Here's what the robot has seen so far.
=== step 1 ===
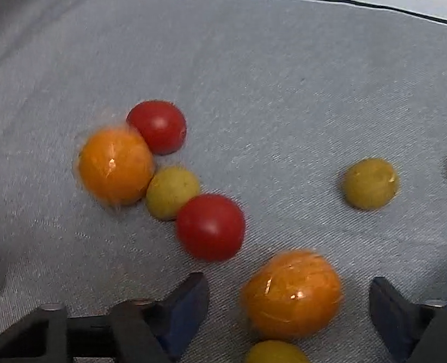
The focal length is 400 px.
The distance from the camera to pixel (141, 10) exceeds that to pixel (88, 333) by 0.225 m.
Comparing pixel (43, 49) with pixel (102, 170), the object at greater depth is pixel (43, 49).
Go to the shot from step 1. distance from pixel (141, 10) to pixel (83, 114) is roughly 0.116 m
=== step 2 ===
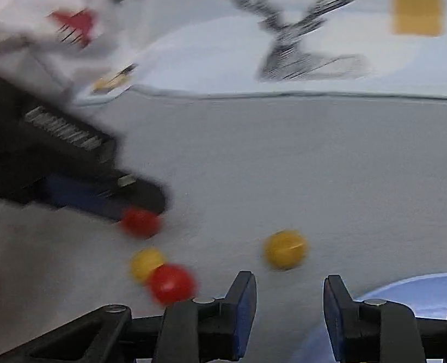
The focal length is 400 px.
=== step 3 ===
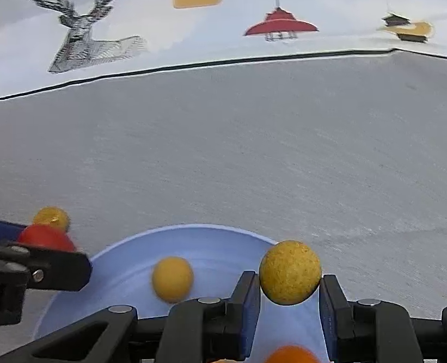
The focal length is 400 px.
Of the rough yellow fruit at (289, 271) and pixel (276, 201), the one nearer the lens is the rough yellow fruit at (289, 271).
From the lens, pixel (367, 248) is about 0.261 m away.
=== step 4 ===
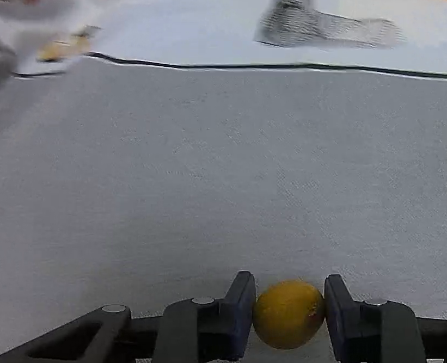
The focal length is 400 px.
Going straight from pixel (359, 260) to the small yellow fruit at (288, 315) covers 0.087 m.
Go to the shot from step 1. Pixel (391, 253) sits 0.188 m from the camera.
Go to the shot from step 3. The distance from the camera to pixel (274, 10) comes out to 0.455 m.
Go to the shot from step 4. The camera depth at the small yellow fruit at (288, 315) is 0.125 m.
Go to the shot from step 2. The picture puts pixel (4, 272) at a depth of 0.337 m.
